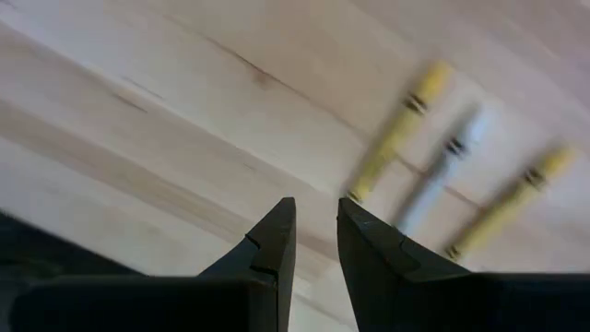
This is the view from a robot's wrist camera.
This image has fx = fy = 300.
Q: If I wanted my jaws lined up with the yellow crayon near (523, 193), how far would I slide sideways? [cm] Tell me briefly.
A: Just about 11.2cm to the right.
Q: The yellow crayon near (523, 193) — how far ahead of the fingertips along the approach axis? [cm] Tell me briefly.
A: Approximately 4.8cm.
